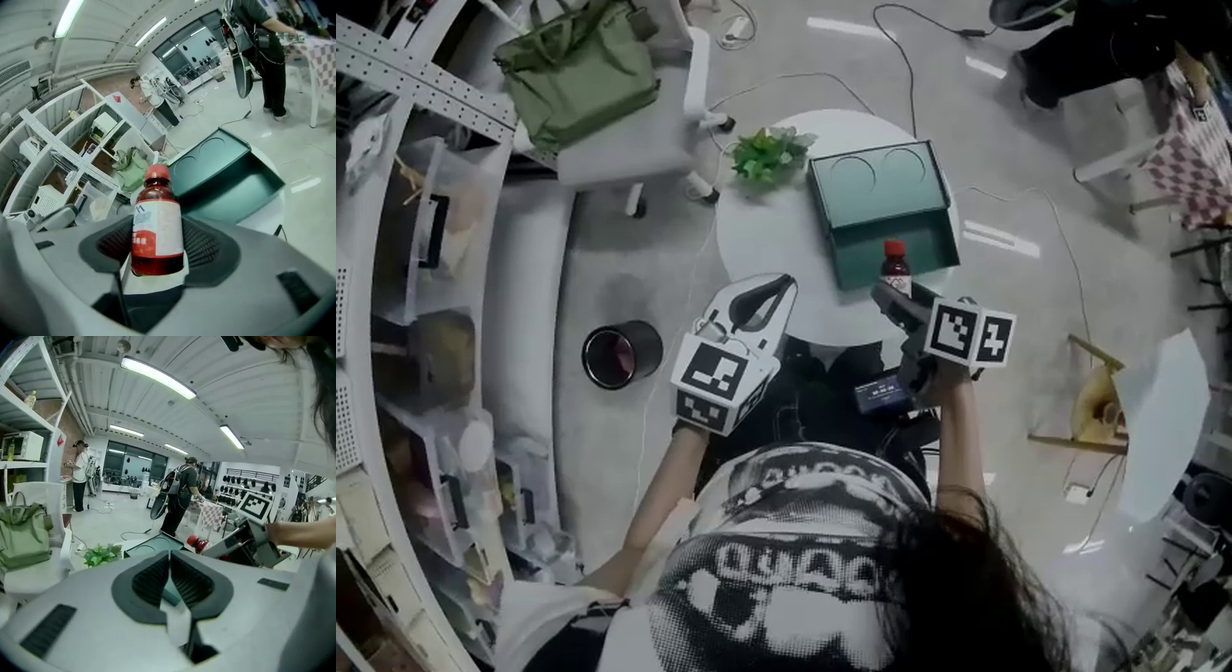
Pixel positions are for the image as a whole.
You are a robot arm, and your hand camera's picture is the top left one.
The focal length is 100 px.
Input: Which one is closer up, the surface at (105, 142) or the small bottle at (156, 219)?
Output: Between the surface at (105, 142) and the small bottle at (156, 219), the one more in the foreground is the small bottle at (156, 219).
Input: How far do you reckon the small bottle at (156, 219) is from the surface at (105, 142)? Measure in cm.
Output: The distance of the small bottle at (156, 219) from the surface at (105, 142) is about 126.3 centimetres.
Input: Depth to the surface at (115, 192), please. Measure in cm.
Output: The distance between the lens and the surface at (115, 192) is 99.2 centimetres.
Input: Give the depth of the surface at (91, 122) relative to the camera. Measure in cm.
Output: The camera is separated from the surface at (91, 122) by 124.6 centimetres.
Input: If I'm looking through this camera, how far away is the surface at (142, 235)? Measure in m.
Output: The range from the camera to the surface at (142, 235) is 0.077 metres.
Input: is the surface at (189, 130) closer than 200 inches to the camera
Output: yes
